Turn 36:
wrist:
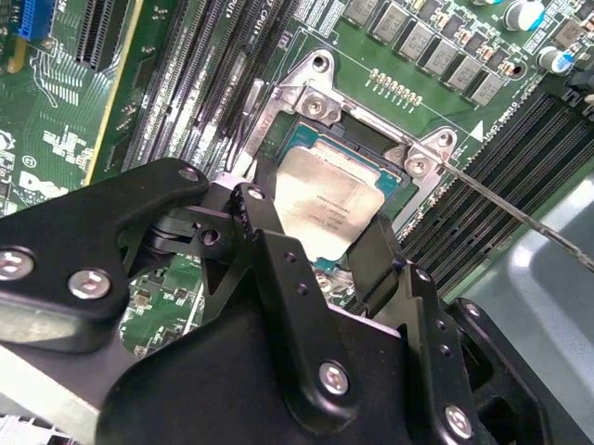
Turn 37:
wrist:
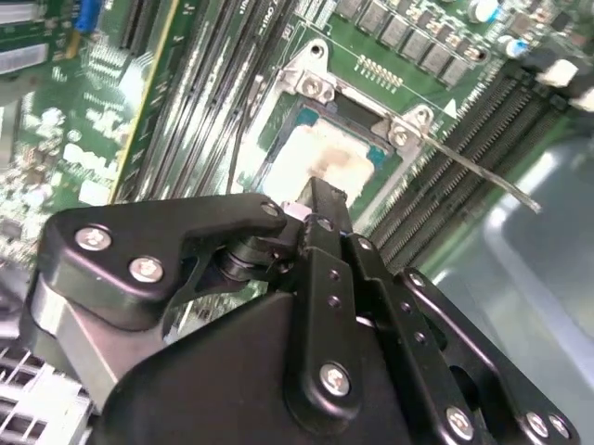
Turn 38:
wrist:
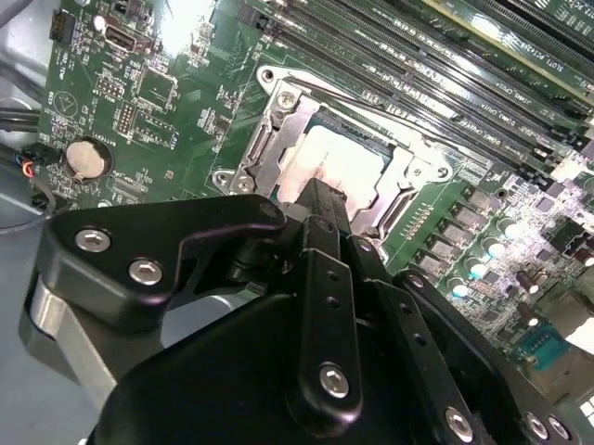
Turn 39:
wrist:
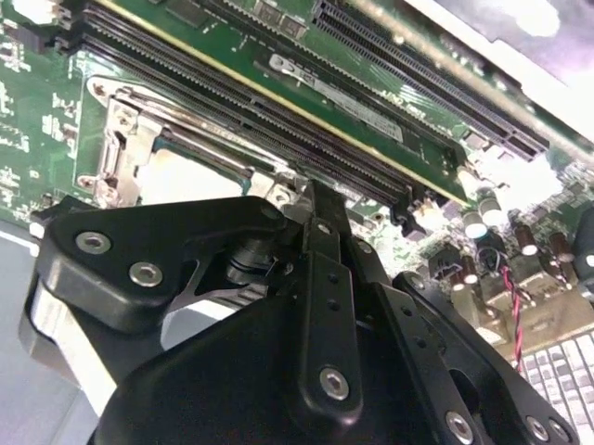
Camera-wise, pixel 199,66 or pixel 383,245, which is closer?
pixel 199,66
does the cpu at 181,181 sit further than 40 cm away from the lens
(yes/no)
No.
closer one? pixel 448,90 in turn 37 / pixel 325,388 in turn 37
pixel 325,388 in turn 37
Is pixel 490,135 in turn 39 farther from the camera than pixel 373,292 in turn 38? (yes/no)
Yes.
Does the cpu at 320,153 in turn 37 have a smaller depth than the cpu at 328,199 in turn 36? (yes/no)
No.
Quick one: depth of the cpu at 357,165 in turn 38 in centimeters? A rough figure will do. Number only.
17
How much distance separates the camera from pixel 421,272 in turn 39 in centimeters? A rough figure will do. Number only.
19
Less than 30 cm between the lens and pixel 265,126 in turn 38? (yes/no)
Yes.
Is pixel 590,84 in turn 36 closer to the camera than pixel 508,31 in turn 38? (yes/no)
Yes.
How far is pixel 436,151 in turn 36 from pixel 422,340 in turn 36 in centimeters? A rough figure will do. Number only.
8
